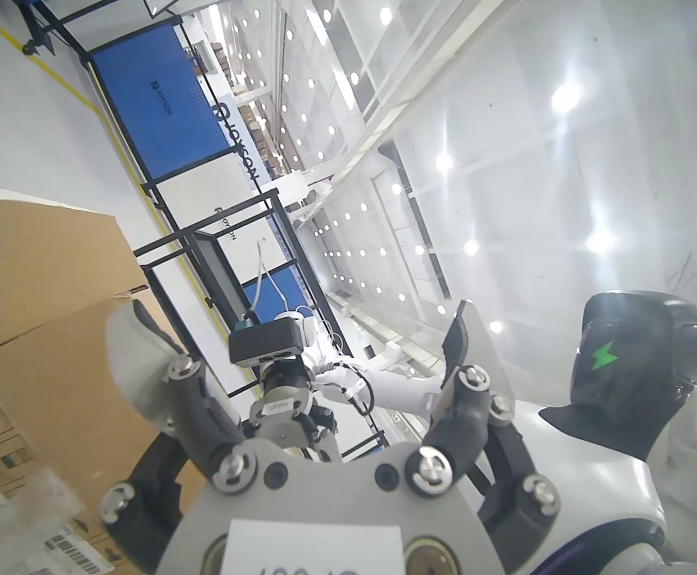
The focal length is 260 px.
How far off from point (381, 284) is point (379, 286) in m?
0.106

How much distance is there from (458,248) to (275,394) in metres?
6.079

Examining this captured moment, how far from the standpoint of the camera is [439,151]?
195.89 inches

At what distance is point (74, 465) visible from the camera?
0.187 m

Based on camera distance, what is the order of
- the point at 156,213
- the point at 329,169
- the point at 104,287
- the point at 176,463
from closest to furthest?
the point at 176,463, the point at 104,287, the point at 156,213, the point at 329,169

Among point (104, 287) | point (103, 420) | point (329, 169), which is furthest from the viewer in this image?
point (329, 169)

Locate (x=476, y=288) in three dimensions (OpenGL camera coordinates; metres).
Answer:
(3.110, 0.072, -5.608)

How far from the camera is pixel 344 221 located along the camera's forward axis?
7.188m

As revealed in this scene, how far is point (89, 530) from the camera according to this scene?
0.165 metres

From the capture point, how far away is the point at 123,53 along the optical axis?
2436 mm

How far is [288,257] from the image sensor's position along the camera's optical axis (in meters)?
3.178

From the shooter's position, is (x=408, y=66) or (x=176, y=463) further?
(x=408, y=66)

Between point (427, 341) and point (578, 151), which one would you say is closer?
point (578, 151)

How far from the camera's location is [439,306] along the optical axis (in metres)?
6.541

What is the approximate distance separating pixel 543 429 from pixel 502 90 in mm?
5566

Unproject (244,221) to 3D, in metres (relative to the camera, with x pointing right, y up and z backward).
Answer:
(-0.445, 0.351, -1.296)

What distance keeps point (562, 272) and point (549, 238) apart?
640 millimetres

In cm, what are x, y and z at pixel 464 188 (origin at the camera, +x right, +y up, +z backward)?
(255.3, 201.9, -497.3)

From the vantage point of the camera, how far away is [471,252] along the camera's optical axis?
539.5 cm

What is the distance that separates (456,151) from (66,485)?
594.5 cm

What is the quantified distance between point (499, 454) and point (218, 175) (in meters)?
3.358

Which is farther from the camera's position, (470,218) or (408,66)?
(470,218)

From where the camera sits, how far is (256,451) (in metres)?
0.061
